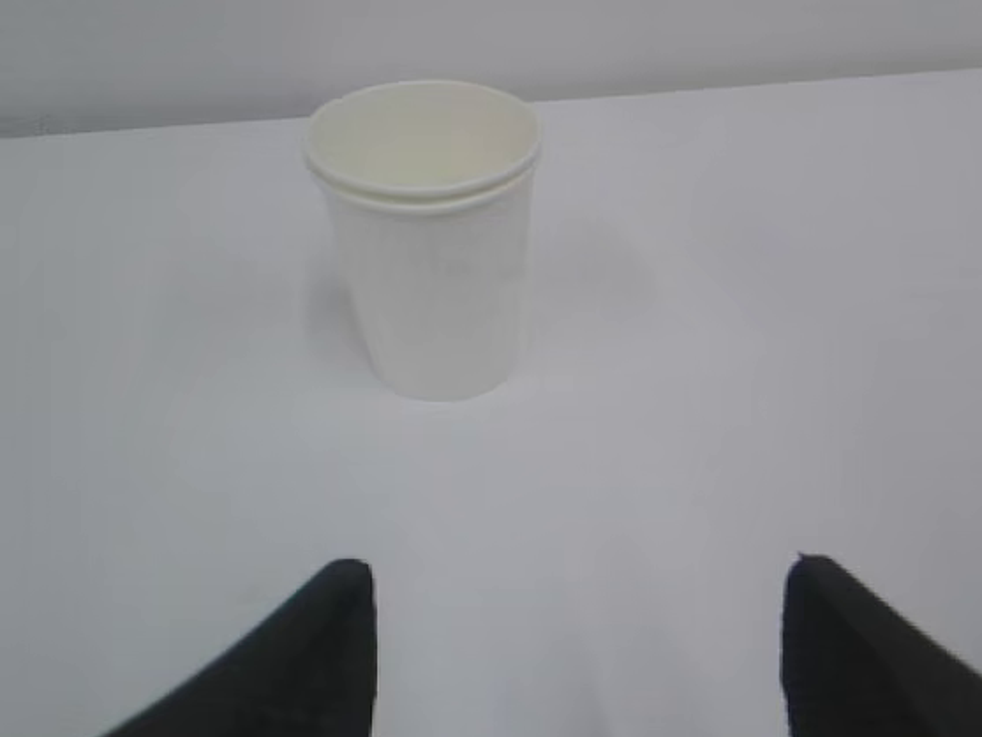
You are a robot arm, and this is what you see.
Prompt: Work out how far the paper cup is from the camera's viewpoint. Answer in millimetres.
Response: 290 mm.

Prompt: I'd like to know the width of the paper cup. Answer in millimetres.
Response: 59 mm.

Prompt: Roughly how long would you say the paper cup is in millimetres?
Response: 105 mm.

